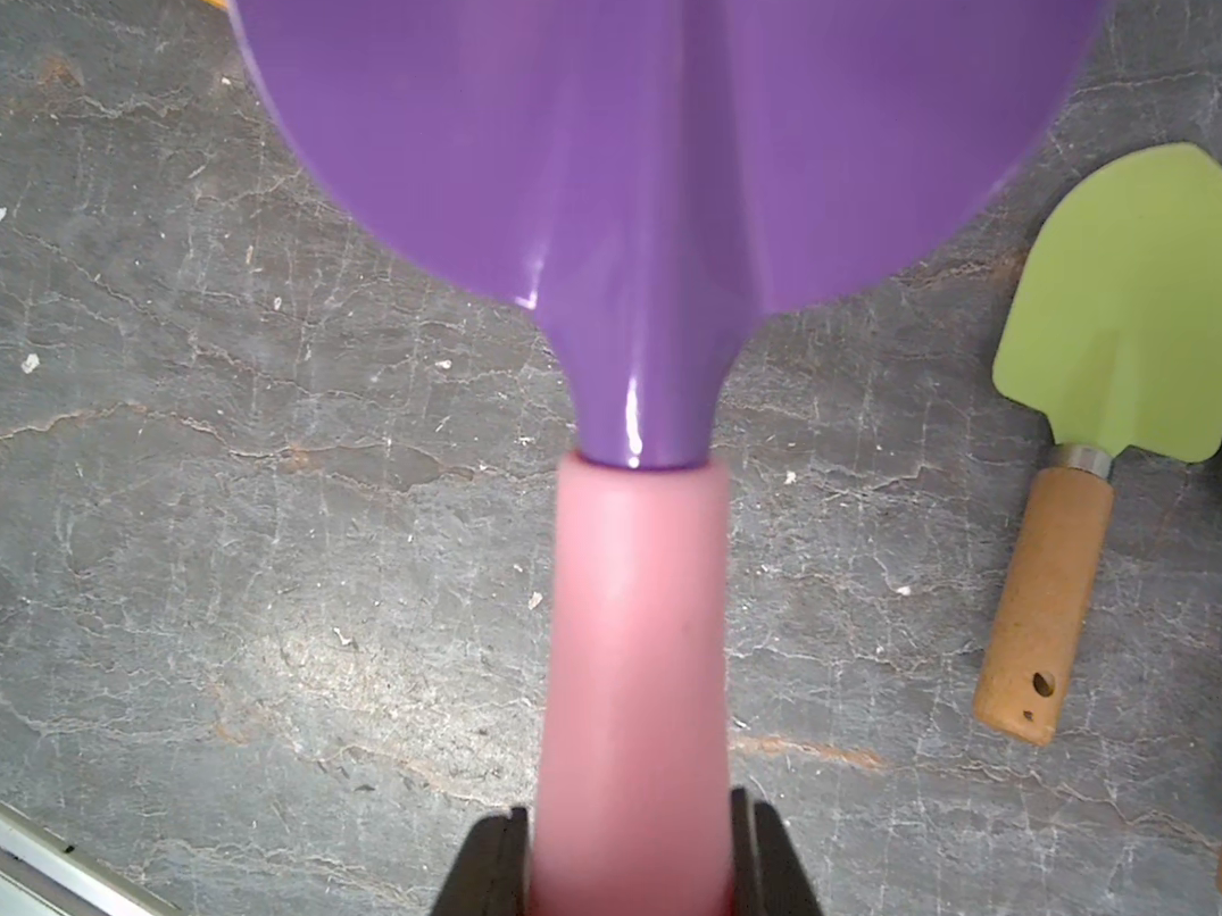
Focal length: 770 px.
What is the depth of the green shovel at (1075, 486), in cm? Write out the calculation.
True size ≈ 19.3 cm
Opposite edges: (991, 726), (1195, 148)
Apparent size = sqrt((1195 - 991)^2 + (726 - 148)^2) = 613 px
Depth = focal length * true size / apparent size = 770 * 19.3 / 613 = 24.2 cm
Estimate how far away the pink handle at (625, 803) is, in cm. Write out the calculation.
True size ≈ 2.0 cm
Opposite edges: (535, 799), (727, 809)
Apparent size = sqrt((727 - 535)^2 + (809 - 799)^2) = 192 px
Depth = focal length * true size / apparent size = 770 * 2.0 / 192 = 8.0 cm
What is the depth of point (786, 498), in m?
0.273
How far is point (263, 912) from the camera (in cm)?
29.0
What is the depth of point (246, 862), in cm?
29.1
